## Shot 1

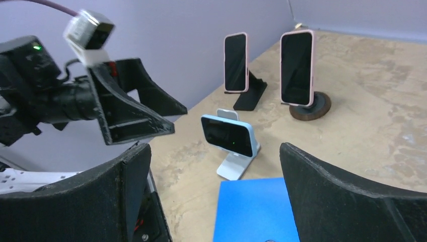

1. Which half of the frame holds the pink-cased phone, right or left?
right
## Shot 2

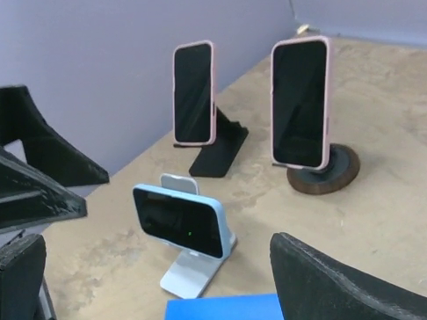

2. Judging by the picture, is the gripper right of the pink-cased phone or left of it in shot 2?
left
